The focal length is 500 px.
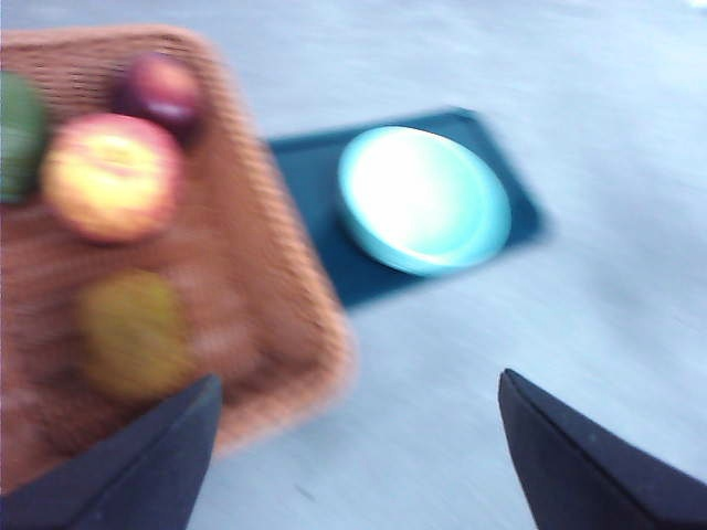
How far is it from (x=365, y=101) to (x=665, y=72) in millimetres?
484

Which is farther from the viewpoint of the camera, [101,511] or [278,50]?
[278,50]

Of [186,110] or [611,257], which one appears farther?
[611,257]

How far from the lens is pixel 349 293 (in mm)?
374

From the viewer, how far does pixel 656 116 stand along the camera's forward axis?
0.635 metres

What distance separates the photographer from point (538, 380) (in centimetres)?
39.3

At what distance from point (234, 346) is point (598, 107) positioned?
517 mm

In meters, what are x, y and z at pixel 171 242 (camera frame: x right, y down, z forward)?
(-0.129, -0.016, 0.341)

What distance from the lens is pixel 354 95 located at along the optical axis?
47.9cm

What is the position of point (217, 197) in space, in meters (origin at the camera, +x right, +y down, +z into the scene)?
(-0.103, -0.049, 0.356)

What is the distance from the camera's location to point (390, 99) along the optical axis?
49.2 centimetres

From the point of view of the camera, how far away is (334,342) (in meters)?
0.287

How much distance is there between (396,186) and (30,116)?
0.254 m

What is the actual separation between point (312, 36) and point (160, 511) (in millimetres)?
488

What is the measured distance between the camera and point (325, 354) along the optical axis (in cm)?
28.6

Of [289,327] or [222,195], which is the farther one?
[222,195]

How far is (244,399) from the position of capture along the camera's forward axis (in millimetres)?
295
